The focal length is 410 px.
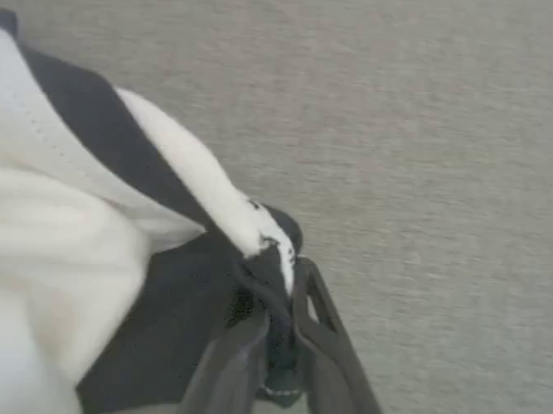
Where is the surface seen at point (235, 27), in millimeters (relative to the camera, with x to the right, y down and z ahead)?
(-16, -67, 157)

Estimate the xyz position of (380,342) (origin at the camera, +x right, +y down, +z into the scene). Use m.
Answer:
(0.035, 0.045, 0.134)

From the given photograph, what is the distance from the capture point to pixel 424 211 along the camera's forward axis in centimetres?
14.8

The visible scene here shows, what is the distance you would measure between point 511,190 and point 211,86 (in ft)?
0.386

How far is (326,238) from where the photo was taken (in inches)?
5.51

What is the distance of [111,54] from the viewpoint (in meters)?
0.147

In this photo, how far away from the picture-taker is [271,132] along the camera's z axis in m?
0.147

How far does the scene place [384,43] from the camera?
0.165 meters

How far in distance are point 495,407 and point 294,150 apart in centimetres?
11.2

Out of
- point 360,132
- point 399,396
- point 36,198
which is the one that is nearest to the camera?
point 36,198

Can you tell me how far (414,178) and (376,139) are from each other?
0.020 meters

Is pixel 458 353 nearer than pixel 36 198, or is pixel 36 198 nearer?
pixel 36 198

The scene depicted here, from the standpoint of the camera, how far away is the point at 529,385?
14.0 cm

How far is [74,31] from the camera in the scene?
5.82 inches

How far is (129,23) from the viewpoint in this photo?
0.498 ft

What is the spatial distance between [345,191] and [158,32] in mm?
90

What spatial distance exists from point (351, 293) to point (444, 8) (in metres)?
0.126

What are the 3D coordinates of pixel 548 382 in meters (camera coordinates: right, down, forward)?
(0.096, 0.062, 0.141)

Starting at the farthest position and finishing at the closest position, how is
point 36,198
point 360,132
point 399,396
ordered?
1. point 360,132
2. point 399,396
3. point 36,198

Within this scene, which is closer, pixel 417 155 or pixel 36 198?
pixel 36 198

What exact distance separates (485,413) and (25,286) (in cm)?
14.7

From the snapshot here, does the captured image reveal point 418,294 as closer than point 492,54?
Yes

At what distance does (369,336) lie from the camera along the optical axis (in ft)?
0.441
